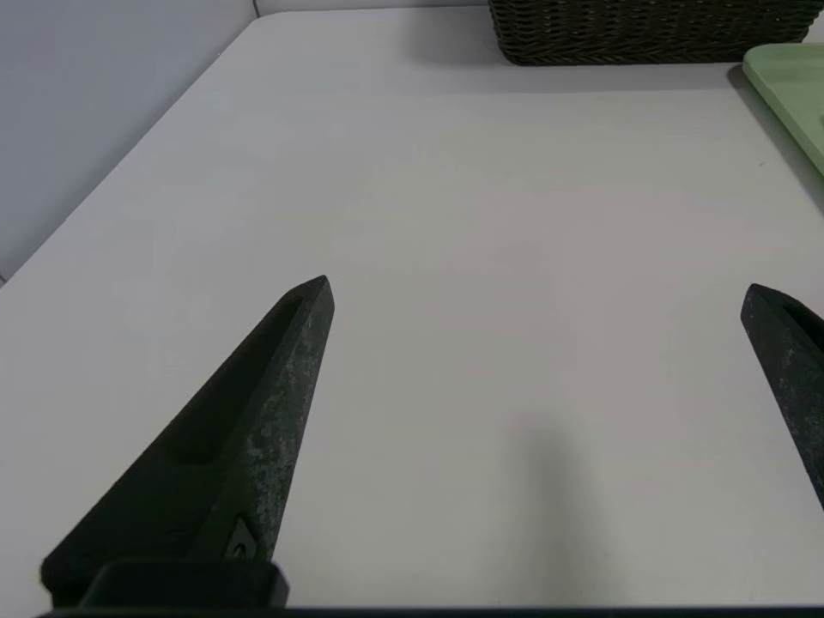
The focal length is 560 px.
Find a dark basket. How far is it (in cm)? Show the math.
Pixel: (553, 31)
Opposite edges: (496, 32), (806, 32)
Size in pixels = 806 - 496 = 310 px
Physical size ≈ 23.7 cm
Depth = focal length * physical size / size in pixels = 560 * 23.7 / 310 = 42.8 cm
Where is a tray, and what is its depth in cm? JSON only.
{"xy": [805, 75], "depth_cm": 40.3}
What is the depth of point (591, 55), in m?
0.427
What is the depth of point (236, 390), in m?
0.086
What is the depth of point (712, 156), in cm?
33.3
